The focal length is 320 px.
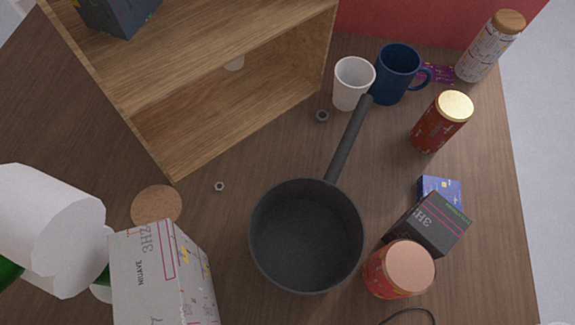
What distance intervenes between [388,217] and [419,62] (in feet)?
0.993

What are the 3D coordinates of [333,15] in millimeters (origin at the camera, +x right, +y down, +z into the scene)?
(74, -238, 510)

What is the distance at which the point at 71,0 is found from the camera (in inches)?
15.70

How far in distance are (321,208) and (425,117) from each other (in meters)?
0.250

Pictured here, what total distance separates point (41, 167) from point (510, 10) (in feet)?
3.039

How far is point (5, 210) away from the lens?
0.257 metres

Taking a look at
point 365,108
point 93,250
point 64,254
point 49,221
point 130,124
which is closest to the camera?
point 49,221

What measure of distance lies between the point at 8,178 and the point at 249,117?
414 millimetres

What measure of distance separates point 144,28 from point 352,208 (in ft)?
1.304

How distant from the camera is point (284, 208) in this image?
560 millimetres

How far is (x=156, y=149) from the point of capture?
0.597 meters

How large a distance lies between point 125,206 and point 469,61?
74.2cm

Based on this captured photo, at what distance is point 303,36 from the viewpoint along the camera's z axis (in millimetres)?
607

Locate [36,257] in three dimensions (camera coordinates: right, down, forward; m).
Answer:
(-0.204, 0.077, 0.256)

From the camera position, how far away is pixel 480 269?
0.534 metres

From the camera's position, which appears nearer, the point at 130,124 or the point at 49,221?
the point at 49,221

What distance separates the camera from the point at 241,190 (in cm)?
57.6

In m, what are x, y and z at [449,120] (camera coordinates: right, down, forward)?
(0.268, -0.070, 0.524)

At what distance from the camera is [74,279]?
1.028 feet

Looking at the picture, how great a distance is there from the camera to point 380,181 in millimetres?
598

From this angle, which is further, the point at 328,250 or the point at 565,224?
the point at 565,224

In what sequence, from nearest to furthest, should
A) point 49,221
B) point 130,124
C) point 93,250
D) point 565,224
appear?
point 49,221
point 93,250
point 130,124
point 565,224

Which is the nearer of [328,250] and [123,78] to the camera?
[123,78]
